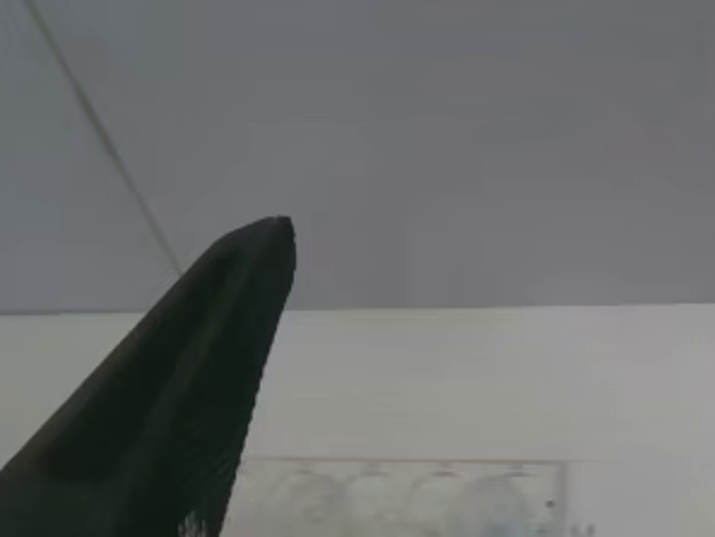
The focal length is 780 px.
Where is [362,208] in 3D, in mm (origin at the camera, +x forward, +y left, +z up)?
(521, -5, 39)

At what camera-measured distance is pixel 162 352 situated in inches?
3.80

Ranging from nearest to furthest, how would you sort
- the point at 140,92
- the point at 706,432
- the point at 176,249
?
the point at 706,432, the point at 140,92, the point at 176,249

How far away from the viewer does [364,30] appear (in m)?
0.434

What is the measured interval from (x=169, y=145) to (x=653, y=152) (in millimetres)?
299

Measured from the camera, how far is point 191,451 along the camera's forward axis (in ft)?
0.298

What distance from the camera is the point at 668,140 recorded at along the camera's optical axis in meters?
0.429

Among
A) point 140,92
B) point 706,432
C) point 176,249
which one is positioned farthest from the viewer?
point 176,249

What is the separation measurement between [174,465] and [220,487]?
0.46 inches

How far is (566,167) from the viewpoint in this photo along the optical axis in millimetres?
459

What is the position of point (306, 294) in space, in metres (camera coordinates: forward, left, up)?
(0.590, 0.034, -0.020)

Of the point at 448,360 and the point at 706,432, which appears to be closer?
the point at 706,432

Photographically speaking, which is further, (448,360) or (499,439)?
(448,360)

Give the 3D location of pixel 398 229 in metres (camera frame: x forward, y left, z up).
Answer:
(0.527, -0.029, 0.025)

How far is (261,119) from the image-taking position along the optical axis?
19.38 inches

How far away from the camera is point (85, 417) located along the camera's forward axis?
3.47 inches

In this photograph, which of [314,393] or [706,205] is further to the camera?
[314,393]

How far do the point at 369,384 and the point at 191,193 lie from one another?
17.2 centimetres

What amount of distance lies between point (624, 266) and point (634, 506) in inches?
6.36

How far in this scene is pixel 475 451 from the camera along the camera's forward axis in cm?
47.2

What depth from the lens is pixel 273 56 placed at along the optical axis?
461 millimetres

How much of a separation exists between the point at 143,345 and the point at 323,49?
37.5 cm

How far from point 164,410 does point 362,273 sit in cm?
47.3
